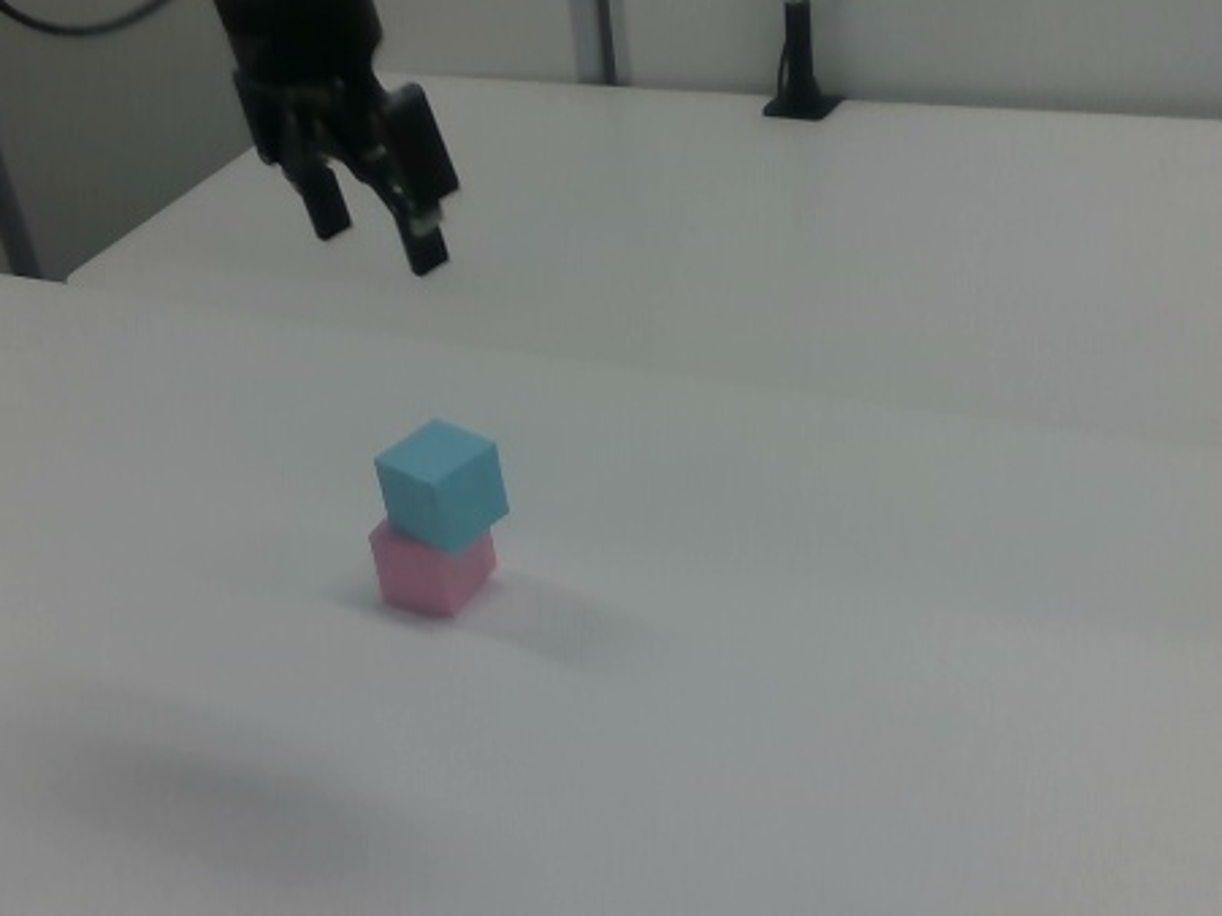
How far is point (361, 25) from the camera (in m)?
0.810
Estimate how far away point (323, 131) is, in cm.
83.2
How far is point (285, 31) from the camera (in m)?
0.792
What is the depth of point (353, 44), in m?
0.808
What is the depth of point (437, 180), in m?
0.825
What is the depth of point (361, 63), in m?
0.814
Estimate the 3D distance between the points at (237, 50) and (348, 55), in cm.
5.6
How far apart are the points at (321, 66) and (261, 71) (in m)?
0.031
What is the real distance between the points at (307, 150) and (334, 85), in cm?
7.5
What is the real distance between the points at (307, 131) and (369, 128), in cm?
4.5
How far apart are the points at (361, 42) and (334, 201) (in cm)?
13.2
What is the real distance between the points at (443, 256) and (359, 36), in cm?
12.0
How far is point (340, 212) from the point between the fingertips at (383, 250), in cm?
4.6
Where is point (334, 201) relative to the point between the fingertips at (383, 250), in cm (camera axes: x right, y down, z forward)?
-3.0, -3.0, 2.2
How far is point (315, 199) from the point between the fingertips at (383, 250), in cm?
5.1
